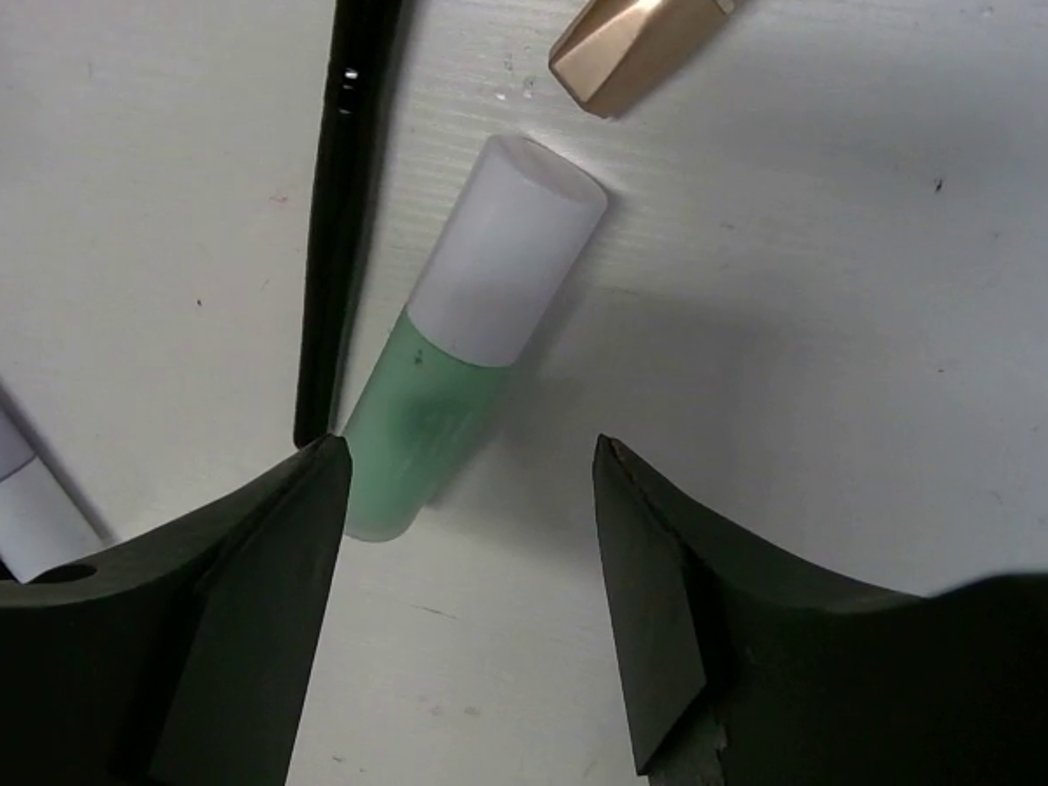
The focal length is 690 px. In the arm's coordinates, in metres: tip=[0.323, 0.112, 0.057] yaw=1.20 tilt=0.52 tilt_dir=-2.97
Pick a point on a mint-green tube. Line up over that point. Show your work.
Mint-green tube: at (465, 341)
Where the gripper would land: (525, 366)
Offset right in the picture ≈ -0.008 m
Offset up in the picture ≈ 0.017 m
Picture right, in the arm's axes = (cos(yaw), sin(yaw)) = (cos(1.20), sin(1.20)) = (0.362, 0.932)
Picture up, in the arm's axes = (-sin(yaw), cos(yaw)) = (-0.932, 0.362)
Move = offset right × picture right + offset up × picture up = -0.008 × (0.362, 0.932) + 0.017 × (-0.932, 0.362) = (-0.019, -0.001) m
Goal = tip + move = (0.323, 0.112) + (-0.019, -0.001) = (0.304, 0.111) m
Distance to move = √((-0.019)² + (-0.001)²) = 0.019 m
Already lined up (within 0.02 m)? 0.019 < 0.02, so yes
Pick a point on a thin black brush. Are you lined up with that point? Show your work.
Thin black brush: at (351, 175)
Where the gripper would land: (525, 366)
Offset right in the picture ≈ -0.042 m
Offset up in the picture ≈ 0.050 m
Picture right, in the arm's axes = (cos(yaw), sin(yaw)) = (cos(1.20), sin(1.20)) = (0.362, 0.932)
Picture up, in the arm's axes = (-sin(yaw), cos(yaw)) = (-0.932, 0.362)
Move = offset right × picture right + offset up × picture up = -0.042 × (0.362, 0.932) + 0.050 × (-0.932, 0.362) = (-0.062, -0.021) m
Goal = tip + move = (0.323, 0.112) + (-0.062, -0.021) = (0.261, 0.091) m
Distance to move = √((-0.062)² + (-0.021)²) = 0.065 m
Lined up (within 0.02 m)? 0.065 ≥ 0.02, so no
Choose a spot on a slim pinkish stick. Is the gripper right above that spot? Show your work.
Slim pinkish stick: at (657, 9)
Where the gripper would land: (525, 366)
Offset right in the picture ≈ 0.029 m
Offset up in the picture ≈ 0.086 m
Picture right, in the arm's axes = (cos(yaw), sin(yaw)) = (cos(1.20), sin(1.20)) = (0.362, 0.932)
Picture up, in the arm's axes = (-sin(yaw), cos(yaw)) = (-0.932, 0.362)
Move = offset right × picture right + offset up × picture up = 0.029 × (0.362, 0.932) + 0.086 × (-0.932, 0.362) = (-0.070, 0.058) m
Goal = tip + move = (0.323, 0.112) + (-0.070, 0.058) = (0.253, 0.170) m
Distance to move = √((-0.070)² + 0.058²) = 0.091 m
Lined up (within 0.02 m)? 0.091 ≥ 0.02, so no
